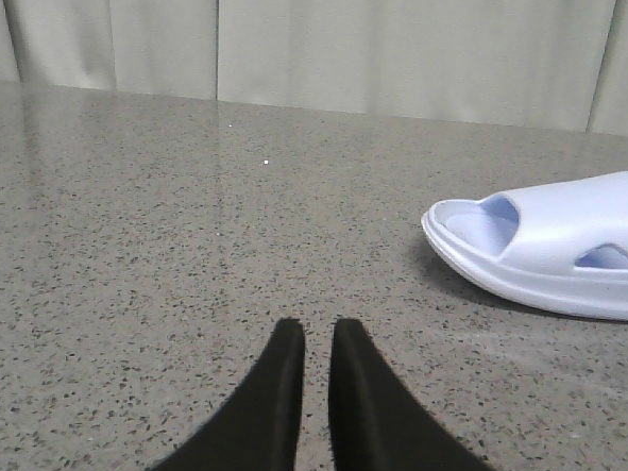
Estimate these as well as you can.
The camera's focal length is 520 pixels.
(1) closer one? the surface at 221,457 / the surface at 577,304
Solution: surface at 221,457
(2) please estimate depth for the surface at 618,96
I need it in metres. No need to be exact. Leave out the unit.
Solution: 0.59
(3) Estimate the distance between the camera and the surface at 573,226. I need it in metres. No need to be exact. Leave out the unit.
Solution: 0.27
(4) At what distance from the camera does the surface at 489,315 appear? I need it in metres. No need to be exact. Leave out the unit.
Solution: 0.27
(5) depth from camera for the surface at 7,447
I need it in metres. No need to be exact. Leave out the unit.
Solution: 0.19
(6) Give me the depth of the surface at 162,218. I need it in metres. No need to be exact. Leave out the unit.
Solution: 0.34
